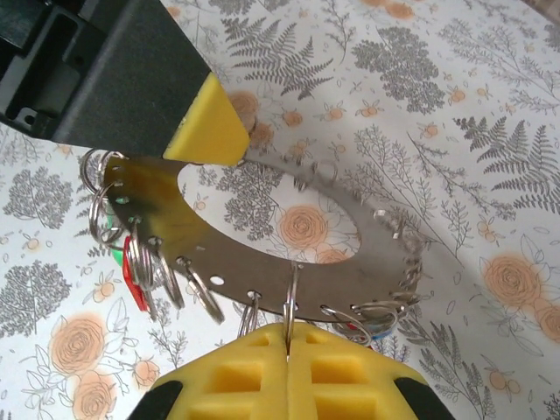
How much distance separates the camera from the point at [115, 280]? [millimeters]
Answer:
273 millimeters
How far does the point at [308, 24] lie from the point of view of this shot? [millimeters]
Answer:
404 millimeters
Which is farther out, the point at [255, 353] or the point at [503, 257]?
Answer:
The point at [503, 257]
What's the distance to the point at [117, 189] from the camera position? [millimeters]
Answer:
106 millimeters
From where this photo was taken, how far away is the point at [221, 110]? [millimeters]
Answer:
129 millimeters
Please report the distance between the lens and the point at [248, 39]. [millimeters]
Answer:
393 millimeters
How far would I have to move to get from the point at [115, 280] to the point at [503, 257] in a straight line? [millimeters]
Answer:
317 millimeters
